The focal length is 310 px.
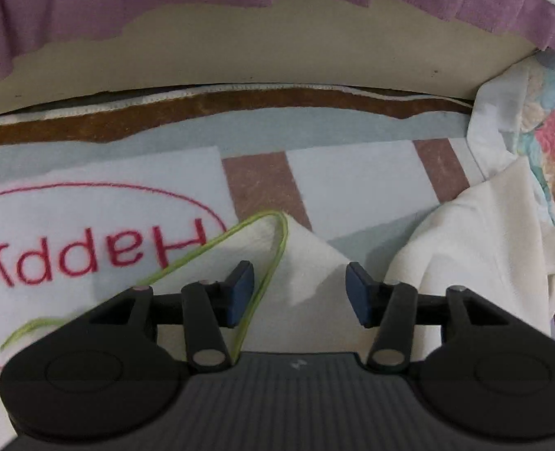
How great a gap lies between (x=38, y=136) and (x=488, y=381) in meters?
0.261

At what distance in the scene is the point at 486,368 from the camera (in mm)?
52

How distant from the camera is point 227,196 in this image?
0.204 meters

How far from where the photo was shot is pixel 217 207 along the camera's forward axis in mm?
200

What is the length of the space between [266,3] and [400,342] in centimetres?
14.8

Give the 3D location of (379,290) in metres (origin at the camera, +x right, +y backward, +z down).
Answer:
(0.040, -0.115, 0.026)

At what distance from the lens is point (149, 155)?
0.194m

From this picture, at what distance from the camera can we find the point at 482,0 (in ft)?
0.418

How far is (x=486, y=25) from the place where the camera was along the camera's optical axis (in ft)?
0.483

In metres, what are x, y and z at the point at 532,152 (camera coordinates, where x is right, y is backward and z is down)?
(0.395, -0.350, -0.111)

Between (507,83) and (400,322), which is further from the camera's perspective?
(507,83)

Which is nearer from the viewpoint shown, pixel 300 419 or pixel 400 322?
pixel 300 419

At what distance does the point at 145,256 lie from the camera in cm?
17.6

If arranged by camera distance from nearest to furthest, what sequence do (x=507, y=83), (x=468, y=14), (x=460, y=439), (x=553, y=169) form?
1. (x=460, y=439)
2. (x=468, y=14)
3. (x=507, y=83)
4. (x=553, y=169)

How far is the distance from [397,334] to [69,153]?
21.5 centimetres

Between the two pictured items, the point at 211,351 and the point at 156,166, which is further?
the point at 156,166

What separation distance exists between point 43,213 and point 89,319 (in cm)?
13.2

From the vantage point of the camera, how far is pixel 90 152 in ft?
0.589

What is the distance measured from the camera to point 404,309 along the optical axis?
0.280ft

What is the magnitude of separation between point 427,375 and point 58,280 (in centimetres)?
19.1

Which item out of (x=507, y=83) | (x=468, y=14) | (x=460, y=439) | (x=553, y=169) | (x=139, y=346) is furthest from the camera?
(x=553, y=169)

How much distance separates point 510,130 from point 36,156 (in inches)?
21.18

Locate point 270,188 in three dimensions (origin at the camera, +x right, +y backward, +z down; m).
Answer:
(-0.005, -0.216, -0.026)
